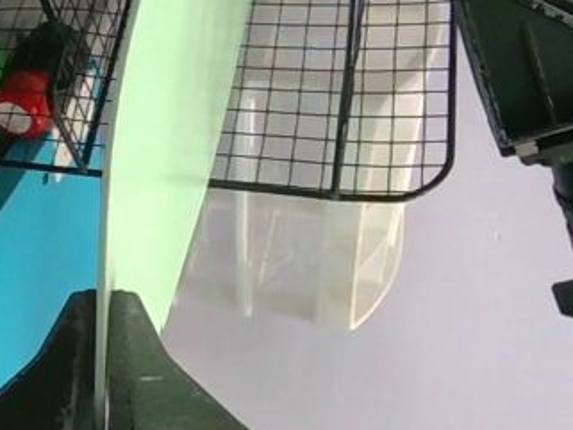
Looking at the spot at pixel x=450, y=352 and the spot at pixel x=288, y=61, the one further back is the spot at pixel x=450, y=352.
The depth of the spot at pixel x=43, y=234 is 18.7 inches.
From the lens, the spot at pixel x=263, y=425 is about 36.4 inches away.
